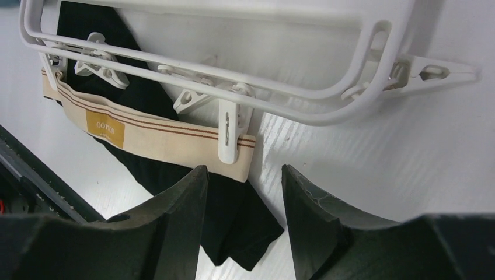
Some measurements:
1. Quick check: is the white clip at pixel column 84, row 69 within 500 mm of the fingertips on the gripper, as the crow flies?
yes
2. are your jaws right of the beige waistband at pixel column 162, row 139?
yes
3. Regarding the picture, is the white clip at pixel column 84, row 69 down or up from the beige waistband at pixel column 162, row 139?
up
